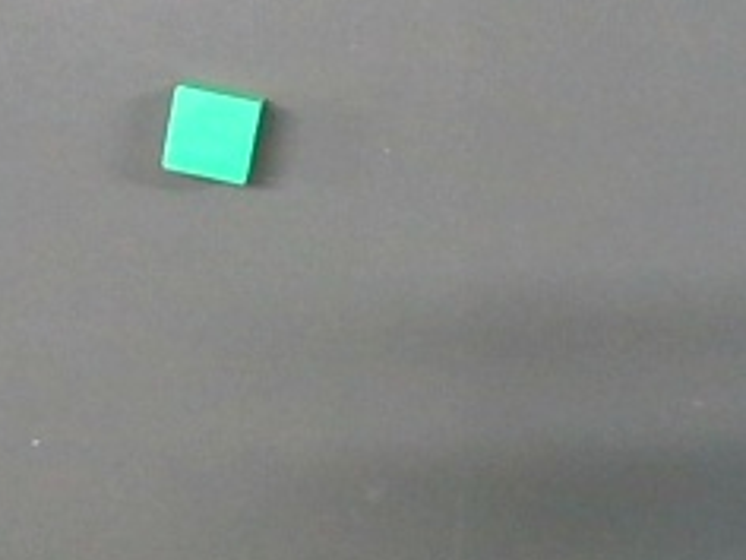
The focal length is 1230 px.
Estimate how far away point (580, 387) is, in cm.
56.6
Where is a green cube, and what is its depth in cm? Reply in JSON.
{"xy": [216, 134], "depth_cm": 52.6}
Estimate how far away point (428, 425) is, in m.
0.571
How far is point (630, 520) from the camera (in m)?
0.579
